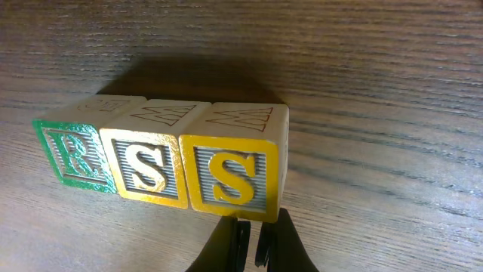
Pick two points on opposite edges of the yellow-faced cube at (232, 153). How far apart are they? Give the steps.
Physical size ≈ 4.1 cm
Endpoints: (231, 215), (234, 102)
Apparent size = √((234 - 231)² + (215 - 102)²) = 113 px
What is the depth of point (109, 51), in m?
0.10
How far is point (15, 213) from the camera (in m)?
0.19
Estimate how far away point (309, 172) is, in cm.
10.3
